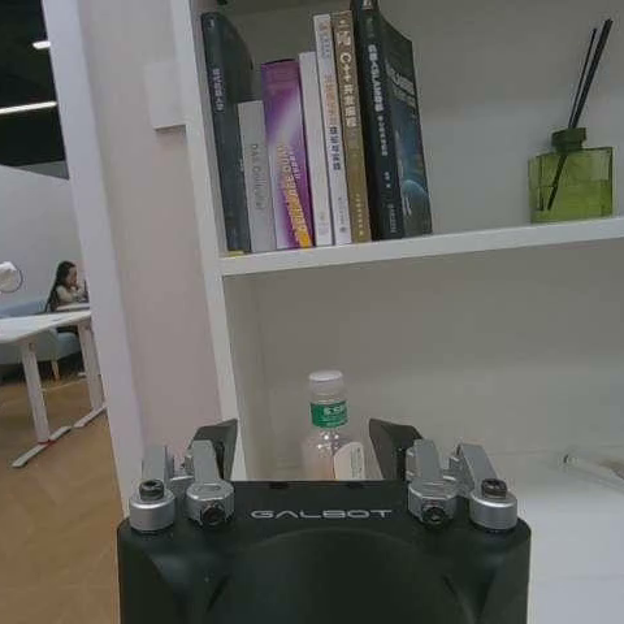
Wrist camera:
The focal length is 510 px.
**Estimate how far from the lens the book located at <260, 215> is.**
577 millimetres

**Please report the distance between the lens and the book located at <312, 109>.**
540 millimetres

